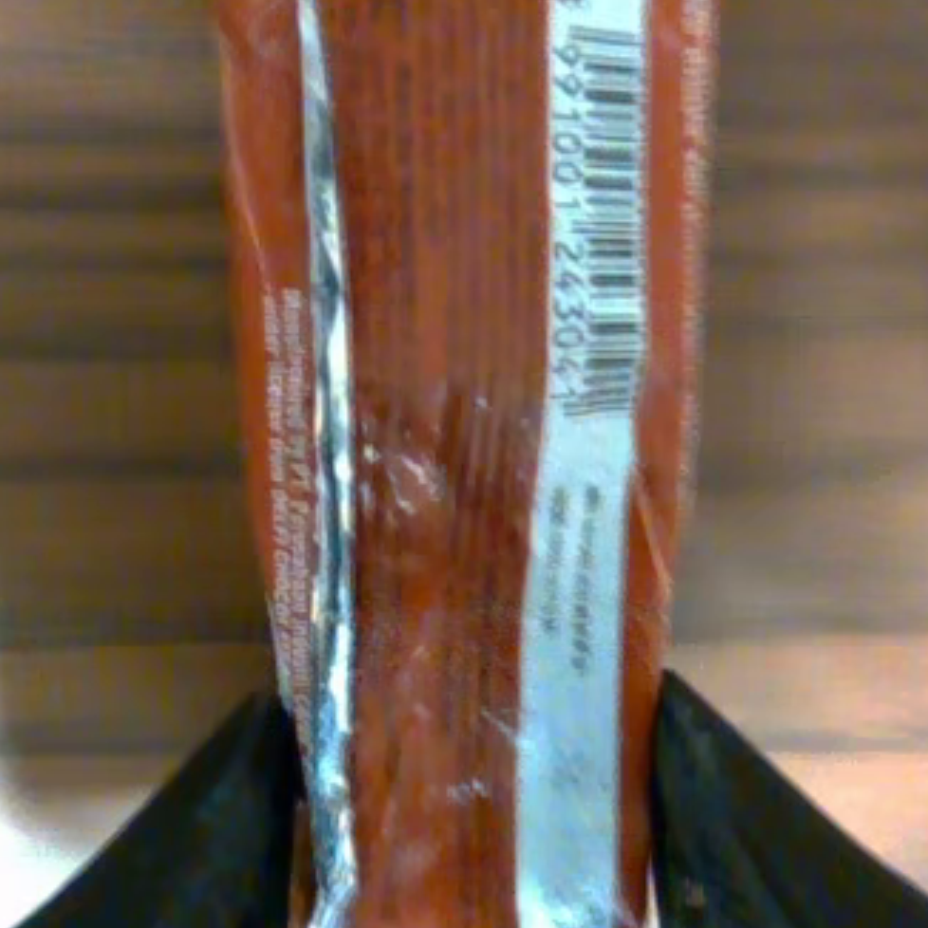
How distant is the orange foil packet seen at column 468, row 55 from the gripper fingertips (m)? Return JSON.
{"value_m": 0.068}
